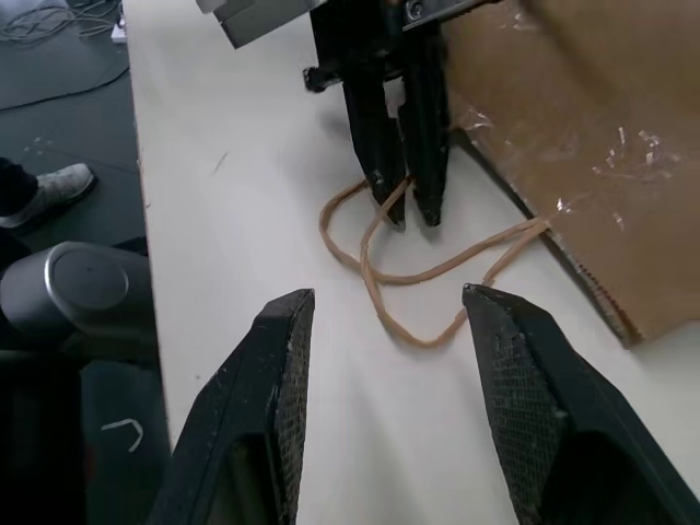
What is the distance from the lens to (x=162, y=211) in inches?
8.69

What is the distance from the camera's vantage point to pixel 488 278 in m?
0.186

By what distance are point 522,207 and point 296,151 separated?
0.119 m

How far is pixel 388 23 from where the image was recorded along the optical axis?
0.155 meters

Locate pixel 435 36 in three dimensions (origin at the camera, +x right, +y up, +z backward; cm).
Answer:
(3.6, 9.0, -16.9)

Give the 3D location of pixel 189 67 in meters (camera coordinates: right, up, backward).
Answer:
(-0.102, 0.127, -0.276)

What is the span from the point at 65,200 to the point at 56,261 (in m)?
1.037

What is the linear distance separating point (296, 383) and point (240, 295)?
122 mm

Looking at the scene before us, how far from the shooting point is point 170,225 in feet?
0.707

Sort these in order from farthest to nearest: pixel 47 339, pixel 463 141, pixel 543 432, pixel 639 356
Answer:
pixel 47 339, pixel 463 141, pixel 639 356, pixel 543 432

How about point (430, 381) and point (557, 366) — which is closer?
point (557, 366)

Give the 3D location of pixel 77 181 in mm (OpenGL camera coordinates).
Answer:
(-764, 228, -1196)

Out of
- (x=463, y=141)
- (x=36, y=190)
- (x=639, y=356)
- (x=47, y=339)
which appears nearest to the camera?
(x=639, y=356)

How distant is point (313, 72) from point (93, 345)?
0.286 m

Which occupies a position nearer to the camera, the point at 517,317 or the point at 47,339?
the point at 517,317

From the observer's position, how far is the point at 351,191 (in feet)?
0.703

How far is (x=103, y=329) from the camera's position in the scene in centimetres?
33.9

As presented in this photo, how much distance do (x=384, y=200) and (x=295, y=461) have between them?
0.471 ft

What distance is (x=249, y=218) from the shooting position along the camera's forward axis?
212mm

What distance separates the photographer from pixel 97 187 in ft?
4.059

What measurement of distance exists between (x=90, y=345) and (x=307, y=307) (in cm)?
32.3

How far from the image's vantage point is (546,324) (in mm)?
74

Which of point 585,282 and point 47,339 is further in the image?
point 47,339
